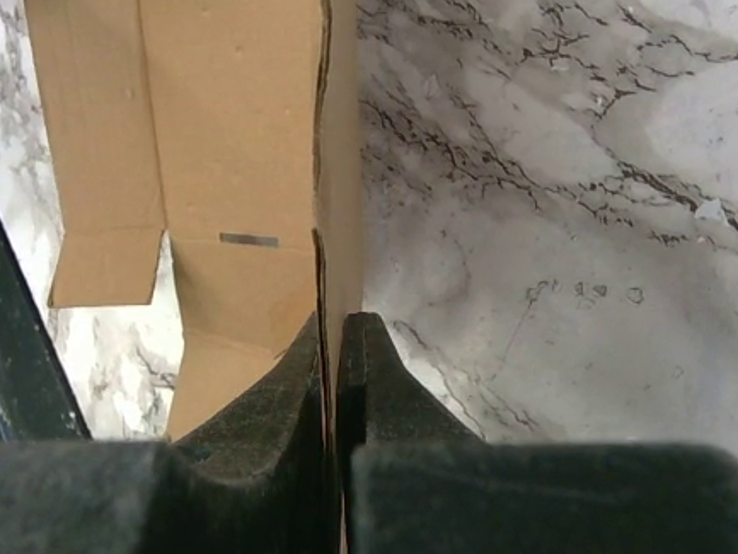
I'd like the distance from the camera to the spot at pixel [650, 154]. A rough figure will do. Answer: 23 cm
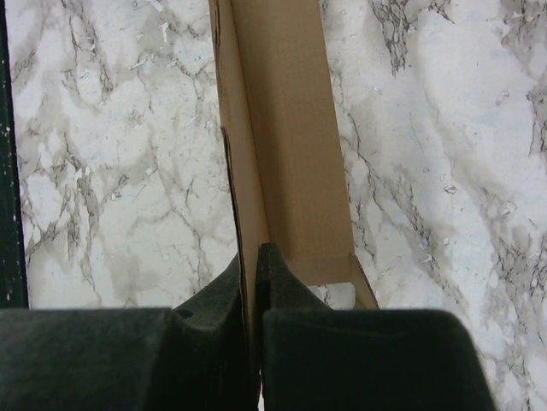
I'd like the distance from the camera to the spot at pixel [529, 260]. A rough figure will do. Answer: 26 cm
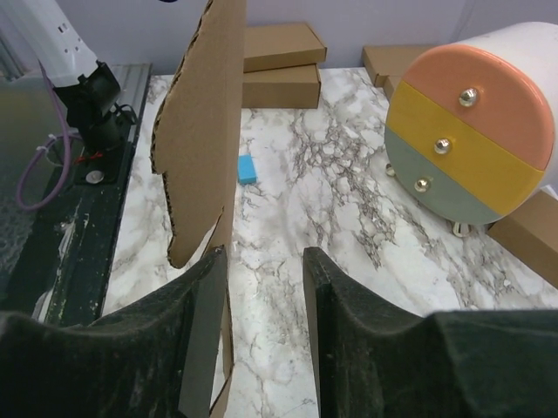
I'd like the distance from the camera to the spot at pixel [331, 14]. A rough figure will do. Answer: 78 cm
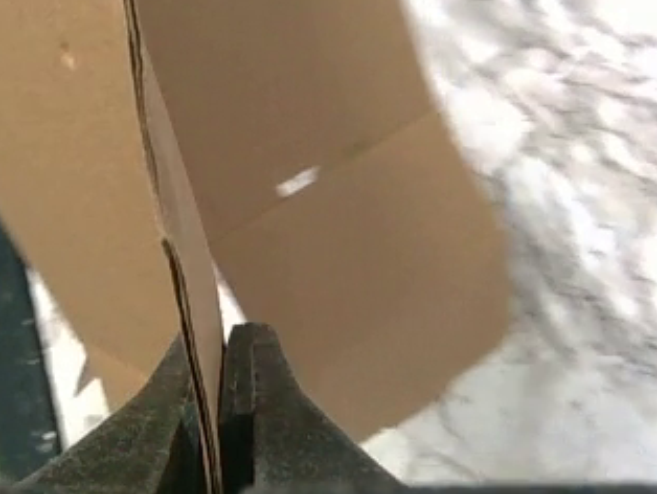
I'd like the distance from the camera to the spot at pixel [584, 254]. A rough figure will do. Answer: 33 cm
